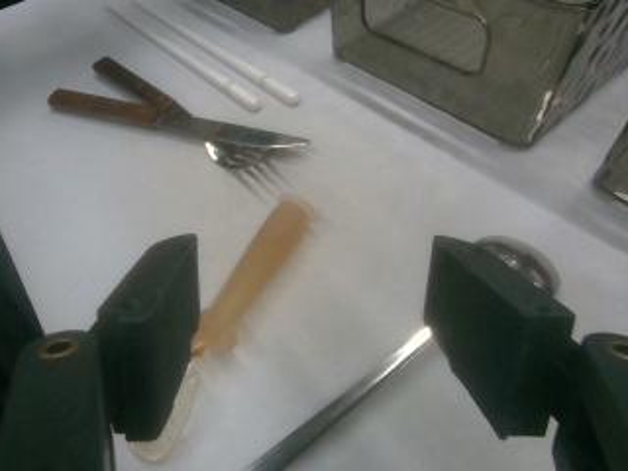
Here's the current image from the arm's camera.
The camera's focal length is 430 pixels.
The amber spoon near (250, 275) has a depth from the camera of 0.19 m.
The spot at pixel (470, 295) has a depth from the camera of 0.09 m.
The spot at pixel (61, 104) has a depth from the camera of 0.29 m.
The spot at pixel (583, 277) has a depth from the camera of 0.19 m.
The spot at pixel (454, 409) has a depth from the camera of 0.16 m.
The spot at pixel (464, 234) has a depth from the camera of 0.21 m.
